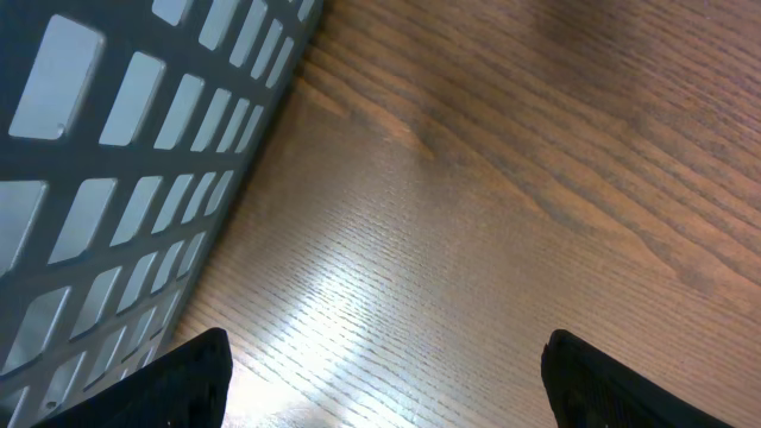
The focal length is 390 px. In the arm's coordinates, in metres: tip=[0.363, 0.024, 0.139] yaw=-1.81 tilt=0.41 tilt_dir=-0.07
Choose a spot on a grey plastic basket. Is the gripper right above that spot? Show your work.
Grey plastic basket: pixel (144, 81)
Where the gripper would land: (398, 256)
Offset right in the picture ~ -0.064 m
Offset up in the picture ~ 0.069 m
Picture right, in the arm's axes = (cos(yaw), sin(yaw)) = (cos(-1.81), sin(-1.81)) = (-0.237, -0.972)
Picture up, in the arm's axes = (-sin(yaw), cos(yaw)) = (0.972, -0.237)
Move = offset right * picture right + offset up * picture up = -0.064 * (-0.237, -0.972) + 0.069 * (0.972, -0.237) = (0.082, 0.046) m
New position = tip + move = (0.363, 0.024) + (0.082, 0.046) = (0.445, 0.070) m
Length of the move = sqrt(0.082**2 + 0.046**2) = 0.094 m
Lined up (within 0.02 m)? 0.094 >= 0.02, so no
